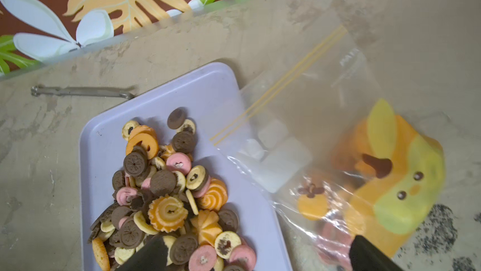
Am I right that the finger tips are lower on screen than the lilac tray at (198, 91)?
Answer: Yes.
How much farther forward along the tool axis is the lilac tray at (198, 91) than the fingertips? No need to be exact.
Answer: Roughly 22 centimetres.
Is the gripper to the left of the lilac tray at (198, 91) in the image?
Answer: No.
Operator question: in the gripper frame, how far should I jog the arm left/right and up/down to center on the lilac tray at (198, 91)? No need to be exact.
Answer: 9 centimetres to the left; 2 centimetres up.
